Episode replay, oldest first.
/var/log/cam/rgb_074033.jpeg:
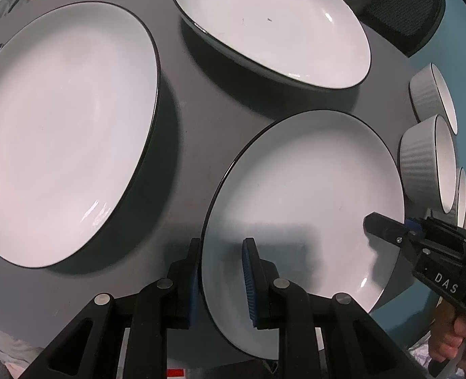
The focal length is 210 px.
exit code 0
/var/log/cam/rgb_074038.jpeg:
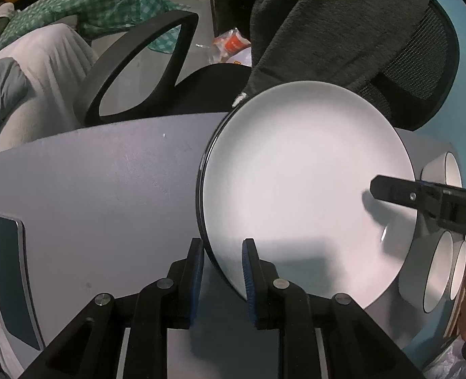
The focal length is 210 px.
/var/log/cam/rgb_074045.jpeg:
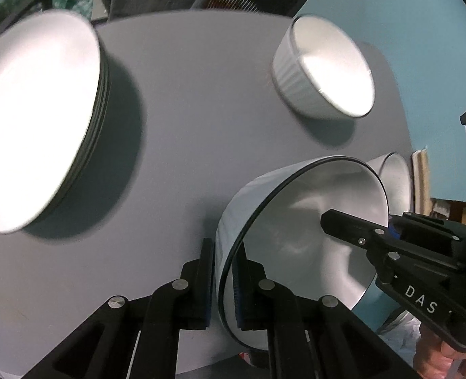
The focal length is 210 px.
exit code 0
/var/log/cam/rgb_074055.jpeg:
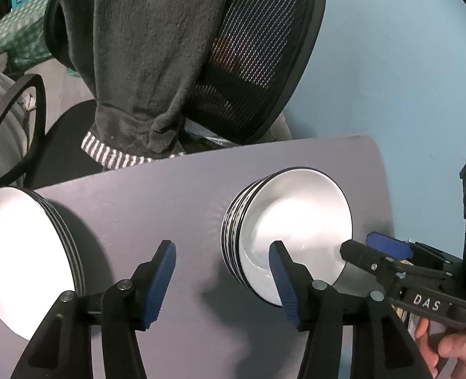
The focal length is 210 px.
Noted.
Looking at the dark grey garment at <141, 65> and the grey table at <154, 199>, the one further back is the dark grey garment.
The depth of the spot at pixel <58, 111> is 69.5 cm.
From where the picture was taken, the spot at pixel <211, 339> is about 19.2 cm away.
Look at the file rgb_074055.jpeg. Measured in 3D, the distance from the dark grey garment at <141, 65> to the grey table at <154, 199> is 20.6 cm.
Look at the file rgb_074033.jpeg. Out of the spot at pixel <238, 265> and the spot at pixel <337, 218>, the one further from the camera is the spot at pixel <337, 218>.
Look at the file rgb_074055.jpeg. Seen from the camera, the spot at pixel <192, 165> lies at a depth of 20.6 cm.
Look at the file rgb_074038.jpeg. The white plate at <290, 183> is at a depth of 13.4 cm.
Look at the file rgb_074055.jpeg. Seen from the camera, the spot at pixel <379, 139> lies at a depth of 32.6 cm.
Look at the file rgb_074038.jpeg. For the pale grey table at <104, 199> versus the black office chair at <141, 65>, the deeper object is the black office chair.
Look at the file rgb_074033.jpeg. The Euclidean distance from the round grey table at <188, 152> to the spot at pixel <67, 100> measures 9.1 cm.
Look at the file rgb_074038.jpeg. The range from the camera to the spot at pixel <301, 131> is 13.3 cm.
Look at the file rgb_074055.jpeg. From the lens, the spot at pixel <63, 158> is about 32.8 cm away.
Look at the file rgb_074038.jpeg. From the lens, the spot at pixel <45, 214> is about 11.9 cm away.
